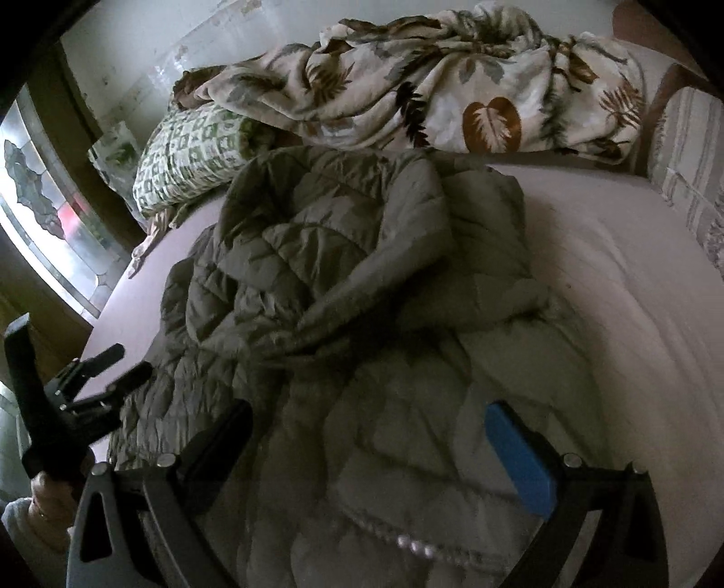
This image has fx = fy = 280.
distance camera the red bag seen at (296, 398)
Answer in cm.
I can't see the red bag here.
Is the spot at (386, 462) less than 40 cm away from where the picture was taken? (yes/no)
Yes
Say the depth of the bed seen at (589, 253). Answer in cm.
Approximately 26.1 cm
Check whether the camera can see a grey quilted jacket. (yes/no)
Yes
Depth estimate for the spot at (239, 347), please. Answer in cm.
Approximately 20.8 cm
